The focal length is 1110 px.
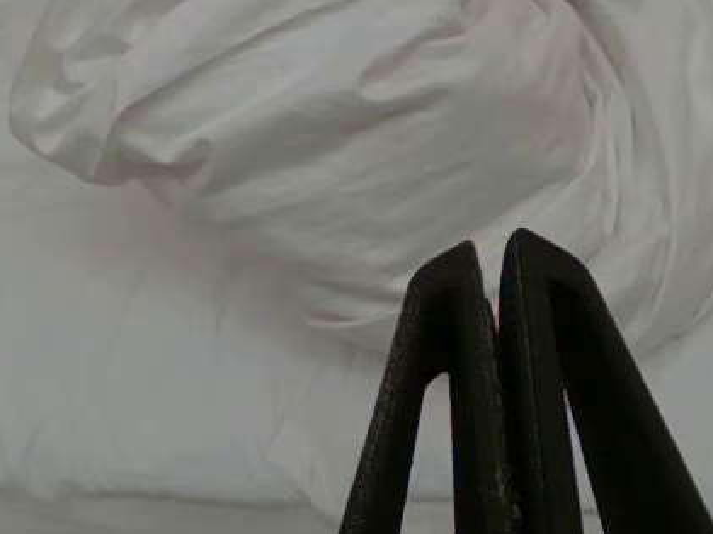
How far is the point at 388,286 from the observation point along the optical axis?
0.395 metres

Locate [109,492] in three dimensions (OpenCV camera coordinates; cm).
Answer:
(-10.4, 9.5, 46.9)

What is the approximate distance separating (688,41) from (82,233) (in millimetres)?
285

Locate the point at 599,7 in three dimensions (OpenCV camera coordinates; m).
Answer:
(0.100, -0.106, 0.461)

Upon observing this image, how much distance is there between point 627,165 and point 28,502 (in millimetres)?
286

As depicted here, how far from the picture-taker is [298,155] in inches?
14.58

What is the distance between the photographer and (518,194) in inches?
15.87

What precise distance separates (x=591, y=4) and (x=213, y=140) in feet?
0.613

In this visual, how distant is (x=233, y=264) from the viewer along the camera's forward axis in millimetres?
505

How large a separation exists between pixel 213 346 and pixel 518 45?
184 mm

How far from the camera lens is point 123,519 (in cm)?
47.7

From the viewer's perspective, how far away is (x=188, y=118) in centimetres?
36.6

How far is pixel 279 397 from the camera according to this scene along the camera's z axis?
46.4cm

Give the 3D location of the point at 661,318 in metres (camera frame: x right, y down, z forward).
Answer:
(0.119, 0.021, 0.432)

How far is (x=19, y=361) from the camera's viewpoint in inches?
19.29

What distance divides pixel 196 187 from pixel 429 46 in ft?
0.295

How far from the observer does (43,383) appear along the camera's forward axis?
484mm
